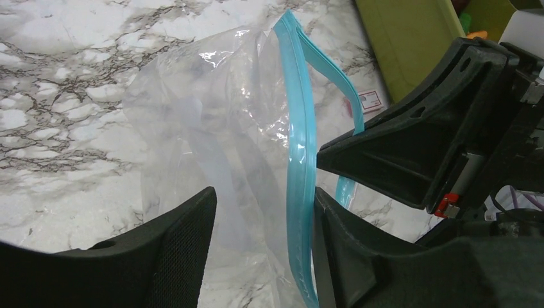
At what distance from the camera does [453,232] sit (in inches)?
19.31

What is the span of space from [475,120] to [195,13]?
0.383 metres

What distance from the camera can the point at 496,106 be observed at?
0.142m

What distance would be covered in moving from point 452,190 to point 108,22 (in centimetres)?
40.8

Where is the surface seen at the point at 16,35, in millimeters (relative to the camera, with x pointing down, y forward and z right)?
(-133, 300, -281)

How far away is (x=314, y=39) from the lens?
1.574 feet

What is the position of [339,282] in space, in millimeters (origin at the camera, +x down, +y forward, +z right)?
(38, 85, 20)

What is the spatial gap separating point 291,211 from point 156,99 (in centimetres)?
28.0

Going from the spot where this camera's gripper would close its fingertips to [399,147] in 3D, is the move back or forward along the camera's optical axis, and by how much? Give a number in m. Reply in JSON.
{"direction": "forward", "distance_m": 0.029}

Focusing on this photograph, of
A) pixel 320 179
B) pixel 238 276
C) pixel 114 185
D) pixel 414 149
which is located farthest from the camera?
pixel 320 179

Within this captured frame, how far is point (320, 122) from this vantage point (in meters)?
0.443

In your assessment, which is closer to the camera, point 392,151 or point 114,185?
point 392,151

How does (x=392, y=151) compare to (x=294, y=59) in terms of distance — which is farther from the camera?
(x=392, y=151)

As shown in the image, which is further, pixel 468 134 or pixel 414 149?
pixel 414 149

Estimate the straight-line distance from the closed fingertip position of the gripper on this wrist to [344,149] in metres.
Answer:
0.075

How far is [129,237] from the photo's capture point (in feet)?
0.268

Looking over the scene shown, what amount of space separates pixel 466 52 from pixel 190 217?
0.161 metres

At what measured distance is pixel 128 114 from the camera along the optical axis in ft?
1.076

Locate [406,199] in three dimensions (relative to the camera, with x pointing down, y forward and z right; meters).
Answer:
(0.028, 0.189, 0.090)

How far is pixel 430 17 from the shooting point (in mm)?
395

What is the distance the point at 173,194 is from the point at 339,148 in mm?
217

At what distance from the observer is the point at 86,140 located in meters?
0.304

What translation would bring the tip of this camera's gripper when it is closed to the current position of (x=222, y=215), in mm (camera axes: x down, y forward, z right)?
(53, 195, -57)

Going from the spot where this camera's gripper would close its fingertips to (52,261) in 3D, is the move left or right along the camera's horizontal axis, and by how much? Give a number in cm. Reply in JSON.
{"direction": "left", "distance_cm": 2.7}

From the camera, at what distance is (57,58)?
12.25 inches

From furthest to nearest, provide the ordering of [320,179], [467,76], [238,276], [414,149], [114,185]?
[320,179], [238,276], [114,185], [414,149], [467,76]

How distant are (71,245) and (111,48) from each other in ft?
0.757
